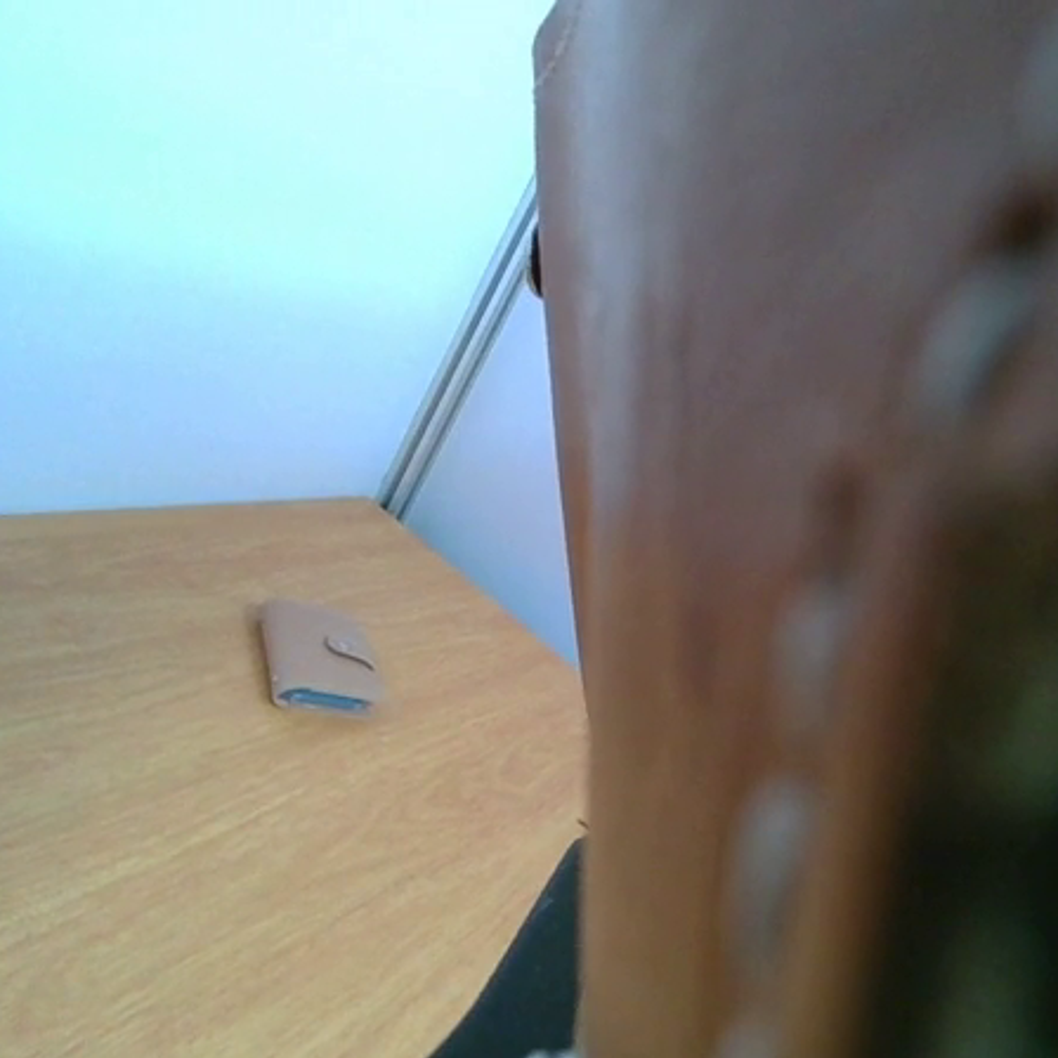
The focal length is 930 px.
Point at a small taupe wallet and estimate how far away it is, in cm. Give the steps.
Pixel: (322, 662)
Opposite edges: (268, 657), (374, 657)
Size in pixels = 374 − 268 = 106 px
Real size ≈ 7.8 cm
Depth = focal length × real size ÷ size in pixels = 930 × 7.8 ÷ 106 = 68.4 cm
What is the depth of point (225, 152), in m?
0.634
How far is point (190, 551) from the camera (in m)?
0.732
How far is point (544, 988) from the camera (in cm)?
6.2
